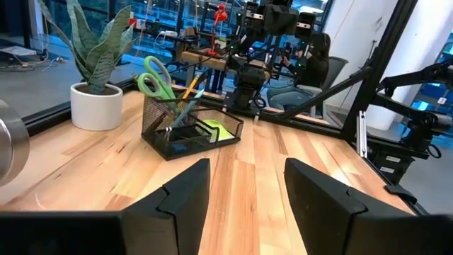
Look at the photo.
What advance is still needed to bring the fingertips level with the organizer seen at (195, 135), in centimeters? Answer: Roughly 37.4 cm.
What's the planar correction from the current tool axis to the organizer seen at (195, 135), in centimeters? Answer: In gripper coordinates, pointing the fingers straight at the organizer seen at (195, 135) calls for a shift of 8.3 cm left and 12.9 cm down.
